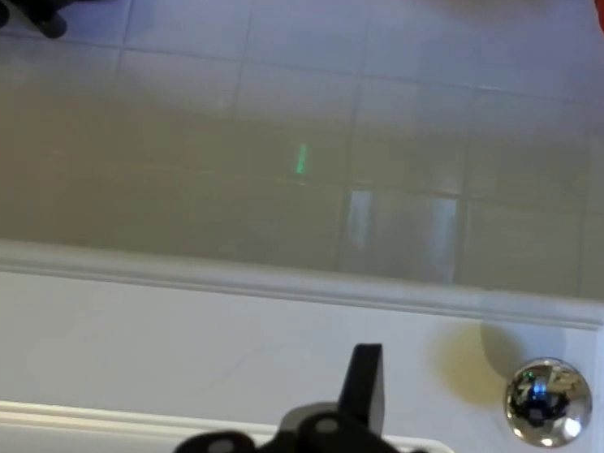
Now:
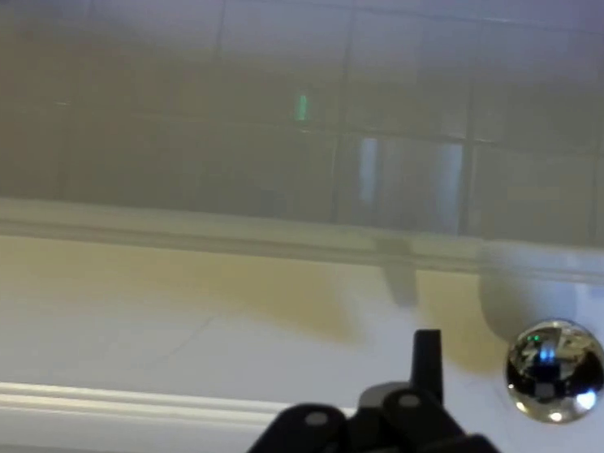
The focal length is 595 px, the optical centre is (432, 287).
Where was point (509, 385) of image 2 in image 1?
[507, 415]
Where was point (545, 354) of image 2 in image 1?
[537, 388]
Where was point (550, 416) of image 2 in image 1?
[542, 441]
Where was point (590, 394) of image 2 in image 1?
[576, 423]
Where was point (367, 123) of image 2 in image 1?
[368, 179]
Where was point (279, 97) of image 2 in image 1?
[287, 153]
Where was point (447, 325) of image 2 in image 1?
[451, 363]
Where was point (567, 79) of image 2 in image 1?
[553, 143]
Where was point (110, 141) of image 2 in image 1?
[125, 190]
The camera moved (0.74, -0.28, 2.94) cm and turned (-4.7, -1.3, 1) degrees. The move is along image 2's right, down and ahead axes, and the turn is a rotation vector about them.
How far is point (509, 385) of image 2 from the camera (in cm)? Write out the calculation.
Match in image 1: (507, 415)
Lens distortion: small
Corrected for the turn = (507, 415) rotated by (4.7, 1.3, -1) degrees = (521, 364)
Parallax in y = 364 - 385 = -21 px
Pixels from centre = 364 - 287 = 77 px
Depth = (focal length * move down - pixels from centre * move ahead) / parallax = (595 * (-0.28) - 77 * 2.94) / (-21) = (-166.6 - 226.38) / (-21) = -392.98 / (-21) = 18.7 cm
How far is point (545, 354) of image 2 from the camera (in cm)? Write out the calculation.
Match in image 1: (537, 388)
Lens distortion: small
Corrected for the turn = (537, 388) rotated by (4.7, 1.3, -1) degrees = (551, 337)
Parallax in y = 337 - 354 = -17 px
Pixels from centre = 337 - 287 = 50 px
Depth = (focal length * move down - pixels from centre * move ahead) / parallax = (595 * (-0.28) - 50 * 2.94) / (-17) = (-166.6 - 147) / (-17) = -313.6 / (-17) = 18.4 cm
